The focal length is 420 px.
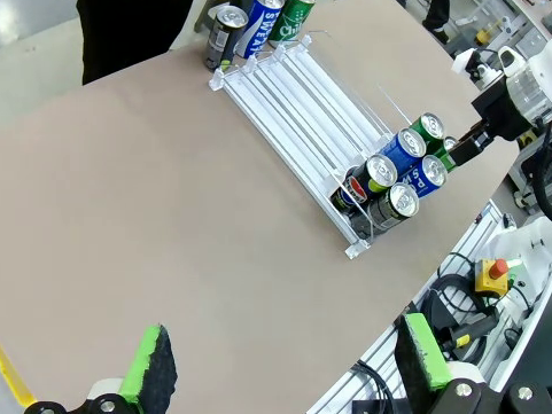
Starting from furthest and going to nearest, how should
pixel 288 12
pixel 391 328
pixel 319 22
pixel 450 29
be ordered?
pixel 450 29 → pixel 319 22 → pixel 391 328 → pixel 288 12

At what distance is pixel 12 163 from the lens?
0.510m

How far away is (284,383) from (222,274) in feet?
0.574

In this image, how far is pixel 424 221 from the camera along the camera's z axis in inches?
29.42

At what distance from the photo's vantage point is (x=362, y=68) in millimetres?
858

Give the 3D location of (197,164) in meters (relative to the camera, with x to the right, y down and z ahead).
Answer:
(-0.117, -0.064, 0.619)

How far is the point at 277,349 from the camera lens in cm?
55.4

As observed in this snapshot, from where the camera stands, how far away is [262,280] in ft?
1.922

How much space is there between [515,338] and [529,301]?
0.357 feet

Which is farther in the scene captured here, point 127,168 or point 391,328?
point 391,328

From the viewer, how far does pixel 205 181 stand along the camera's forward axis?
24.15 inches

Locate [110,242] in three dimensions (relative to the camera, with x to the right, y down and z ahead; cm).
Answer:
(-22.1, 4.7, 52.6)

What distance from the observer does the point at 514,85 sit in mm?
494

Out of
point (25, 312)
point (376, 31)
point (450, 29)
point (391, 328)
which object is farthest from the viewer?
point (450, 29)

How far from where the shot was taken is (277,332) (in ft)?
1.849

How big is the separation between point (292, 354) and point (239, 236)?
0.185 metres

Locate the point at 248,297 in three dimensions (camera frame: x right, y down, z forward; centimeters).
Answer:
(-3.8, 12.6, 56.8)

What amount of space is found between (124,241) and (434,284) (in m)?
0.671

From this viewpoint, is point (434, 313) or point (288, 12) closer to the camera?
point (288, 12)

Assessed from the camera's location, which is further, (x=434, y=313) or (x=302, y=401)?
(x=434, y=313)

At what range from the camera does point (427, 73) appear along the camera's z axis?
0.955m

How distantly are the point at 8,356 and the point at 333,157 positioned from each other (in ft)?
1.927

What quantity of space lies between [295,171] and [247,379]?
0.331m
